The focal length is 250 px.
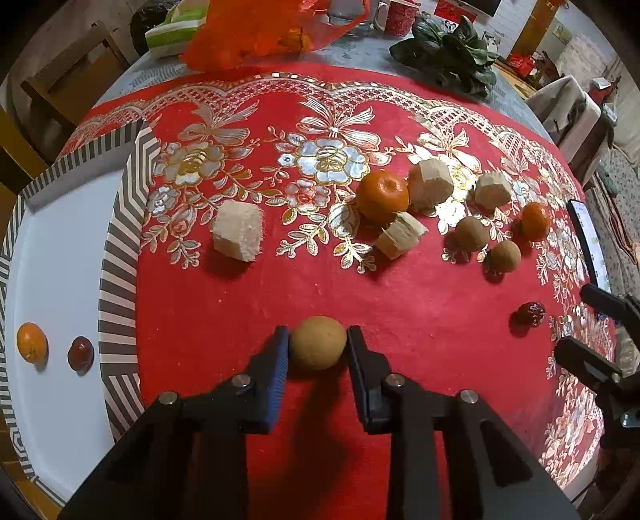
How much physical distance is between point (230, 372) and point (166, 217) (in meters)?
0.11

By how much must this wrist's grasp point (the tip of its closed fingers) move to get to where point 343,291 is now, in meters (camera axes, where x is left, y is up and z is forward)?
(-0.015, 0.022, 0.008)

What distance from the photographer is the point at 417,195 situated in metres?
0.15

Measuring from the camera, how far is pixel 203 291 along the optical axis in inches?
5.21

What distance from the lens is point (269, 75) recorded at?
0.20 m

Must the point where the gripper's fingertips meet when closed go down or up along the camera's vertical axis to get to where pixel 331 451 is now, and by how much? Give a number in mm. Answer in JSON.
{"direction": "down", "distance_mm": 67}

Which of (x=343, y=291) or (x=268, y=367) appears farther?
(x=343, y=291)

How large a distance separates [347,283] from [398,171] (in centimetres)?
9.8

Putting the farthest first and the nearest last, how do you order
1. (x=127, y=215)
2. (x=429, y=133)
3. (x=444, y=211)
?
(x=429, y=133)
(x=444, y=211)
(x=127, y=215)

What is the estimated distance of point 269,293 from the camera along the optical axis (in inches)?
5.32

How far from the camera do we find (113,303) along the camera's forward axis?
99 millimetres

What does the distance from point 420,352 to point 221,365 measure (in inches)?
4.49

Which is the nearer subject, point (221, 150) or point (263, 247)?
point (263, 247)

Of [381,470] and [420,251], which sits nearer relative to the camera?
[381,470]

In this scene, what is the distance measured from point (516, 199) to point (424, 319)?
6.72 inches

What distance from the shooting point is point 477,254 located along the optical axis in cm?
15.4

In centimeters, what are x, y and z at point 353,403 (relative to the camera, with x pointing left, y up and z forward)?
(-1.9, -7.3, 11.9)

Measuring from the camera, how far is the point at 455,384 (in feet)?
0.41

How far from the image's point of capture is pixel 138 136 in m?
0.12

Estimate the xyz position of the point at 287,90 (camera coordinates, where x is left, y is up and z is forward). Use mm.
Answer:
(31, 177, 195)

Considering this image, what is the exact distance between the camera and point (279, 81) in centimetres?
19.9

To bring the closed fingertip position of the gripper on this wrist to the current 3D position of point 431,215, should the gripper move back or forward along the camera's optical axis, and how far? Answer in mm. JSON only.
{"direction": "forward", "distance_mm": 29}

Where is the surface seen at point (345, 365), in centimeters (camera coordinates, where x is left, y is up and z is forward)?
(-1.4, -5.2, 12.6)

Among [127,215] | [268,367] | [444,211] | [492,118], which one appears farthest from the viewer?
[492,118]

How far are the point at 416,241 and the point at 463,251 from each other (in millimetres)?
61

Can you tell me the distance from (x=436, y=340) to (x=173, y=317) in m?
0.16

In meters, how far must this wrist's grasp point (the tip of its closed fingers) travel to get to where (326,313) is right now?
0.01
